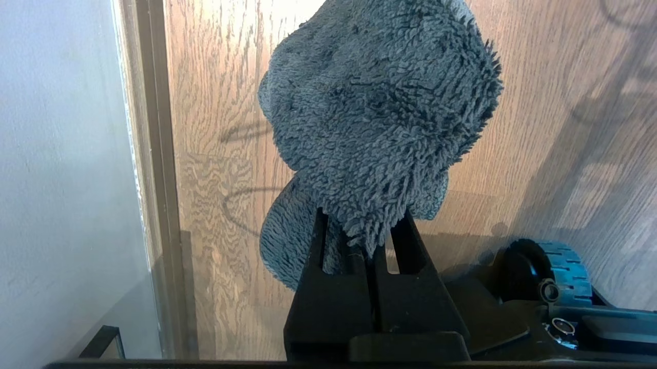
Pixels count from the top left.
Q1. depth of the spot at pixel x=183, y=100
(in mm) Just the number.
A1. 474

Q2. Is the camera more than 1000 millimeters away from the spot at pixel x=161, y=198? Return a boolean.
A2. False

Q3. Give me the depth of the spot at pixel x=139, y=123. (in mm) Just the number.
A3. 418

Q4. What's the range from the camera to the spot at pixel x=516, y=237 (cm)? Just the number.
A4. 57.2

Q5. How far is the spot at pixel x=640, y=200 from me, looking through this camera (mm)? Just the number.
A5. 533

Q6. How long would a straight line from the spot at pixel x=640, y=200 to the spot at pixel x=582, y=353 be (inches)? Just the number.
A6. 13.1

